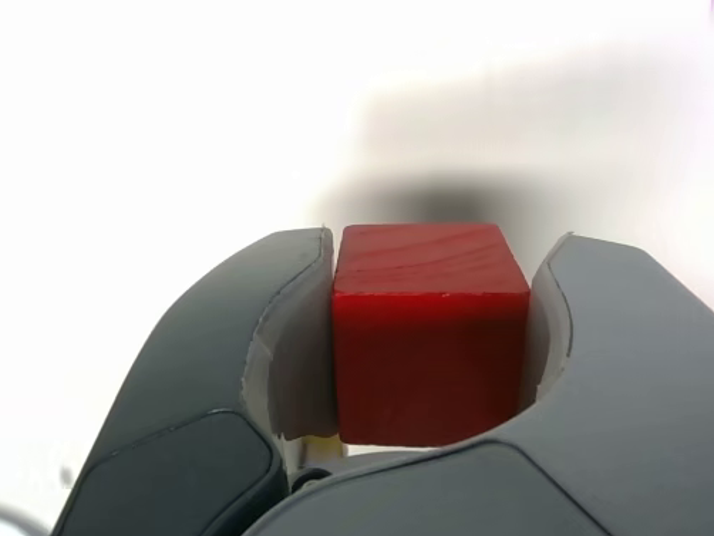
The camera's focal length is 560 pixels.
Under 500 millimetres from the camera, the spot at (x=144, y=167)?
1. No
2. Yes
2
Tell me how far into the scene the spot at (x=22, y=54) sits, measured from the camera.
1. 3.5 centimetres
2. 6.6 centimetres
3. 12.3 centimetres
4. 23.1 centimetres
4
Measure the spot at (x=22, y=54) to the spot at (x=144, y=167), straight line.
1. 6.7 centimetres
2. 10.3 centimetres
1
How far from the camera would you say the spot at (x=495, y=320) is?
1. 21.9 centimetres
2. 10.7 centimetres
2
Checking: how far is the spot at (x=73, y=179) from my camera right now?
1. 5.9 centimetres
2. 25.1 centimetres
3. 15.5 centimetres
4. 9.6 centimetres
2
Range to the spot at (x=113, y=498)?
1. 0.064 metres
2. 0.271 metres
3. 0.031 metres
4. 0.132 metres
1
